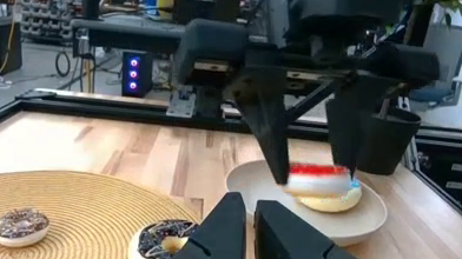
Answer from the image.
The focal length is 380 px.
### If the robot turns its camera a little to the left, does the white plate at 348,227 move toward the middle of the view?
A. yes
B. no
B

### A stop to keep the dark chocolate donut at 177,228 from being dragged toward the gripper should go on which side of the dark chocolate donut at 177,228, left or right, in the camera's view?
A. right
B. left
A

